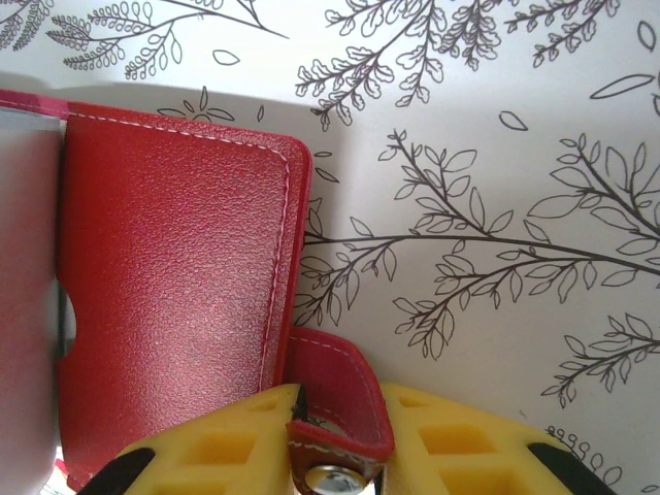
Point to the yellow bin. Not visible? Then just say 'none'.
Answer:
none
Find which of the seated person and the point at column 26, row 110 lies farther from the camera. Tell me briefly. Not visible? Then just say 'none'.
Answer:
none
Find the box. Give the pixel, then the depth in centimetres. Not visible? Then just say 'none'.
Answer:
none
Point to the metal snap, then give the depth in centimetres. Not visible? Then just say 'none'.
Answer:
column 333, row 479, 6.7cm
